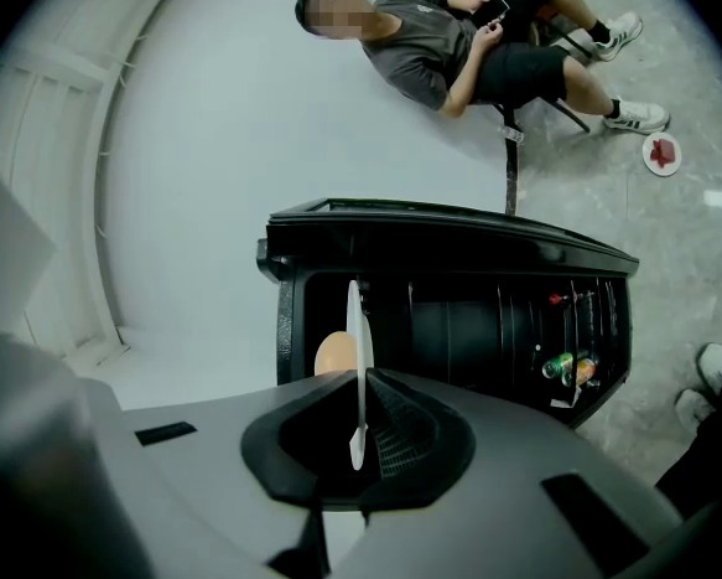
pixel (484, 189) distance to camera ... 30 in
pixel (493, 148) camera distance ... 27 in
pixel (394, 174) camera range ... 29 in
pixel (226, 200) depth from viewpoint ... 28 in
